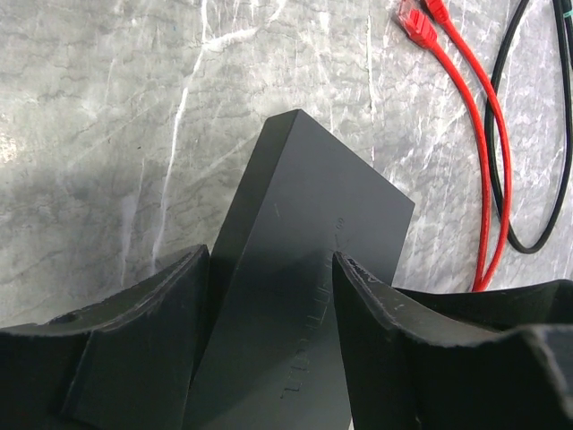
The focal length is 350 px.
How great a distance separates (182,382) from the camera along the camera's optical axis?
0.112m

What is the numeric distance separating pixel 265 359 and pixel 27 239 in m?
0.097

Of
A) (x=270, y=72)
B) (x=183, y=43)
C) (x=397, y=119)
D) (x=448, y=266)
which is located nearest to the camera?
(x=183, y=43)

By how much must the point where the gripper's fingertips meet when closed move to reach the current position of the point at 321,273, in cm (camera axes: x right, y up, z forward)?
(2.3, -0.8, 1.2)

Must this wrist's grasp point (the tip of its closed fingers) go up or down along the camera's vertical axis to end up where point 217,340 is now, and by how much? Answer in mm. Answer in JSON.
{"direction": "down", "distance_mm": 28}

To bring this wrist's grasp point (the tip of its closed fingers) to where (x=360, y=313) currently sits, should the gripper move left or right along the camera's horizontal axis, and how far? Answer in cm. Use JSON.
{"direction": "right", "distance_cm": 2.6}

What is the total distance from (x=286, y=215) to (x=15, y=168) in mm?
96

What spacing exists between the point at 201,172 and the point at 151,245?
3.7cm

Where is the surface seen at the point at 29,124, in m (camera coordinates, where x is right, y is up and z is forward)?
(-0.084, 0.031, 0.114)

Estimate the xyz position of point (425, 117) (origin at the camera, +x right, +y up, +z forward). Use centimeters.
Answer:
(10.2, 7.2, 25.3)

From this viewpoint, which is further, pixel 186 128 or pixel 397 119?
pixel 397 119

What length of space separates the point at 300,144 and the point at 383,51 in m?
0.117

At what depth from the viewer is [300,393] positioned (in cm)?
15.8

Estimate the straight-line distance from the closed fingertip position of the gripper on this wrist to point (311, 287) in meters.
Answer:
0.024

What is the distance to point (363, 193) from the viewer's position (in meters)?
0.177

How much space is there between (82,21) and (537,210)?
0.467m

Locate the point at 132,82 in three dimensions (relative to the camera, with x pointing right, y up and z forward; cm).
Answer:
(-5.8, 5.1, 13.2)

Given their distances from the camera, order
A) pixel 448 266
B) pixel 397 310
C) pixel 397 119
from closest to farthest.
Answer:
pixel 397 310 → pixel 397 119 → pixel 448 266

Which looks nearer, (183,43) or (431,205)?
(183,43)

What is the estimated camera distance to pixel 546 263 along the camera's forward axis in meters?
0.435

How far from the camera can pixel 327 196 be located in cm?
16.1

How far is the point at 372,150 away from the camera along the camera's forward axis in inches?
8.62

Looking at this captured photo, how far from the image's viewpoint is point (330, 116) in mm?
196

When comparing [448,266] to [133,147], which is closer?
[133,147]

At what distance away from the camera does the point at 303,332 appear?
157mm

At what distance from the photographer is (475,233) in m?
0.311

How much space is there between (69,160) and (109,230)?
0.028m
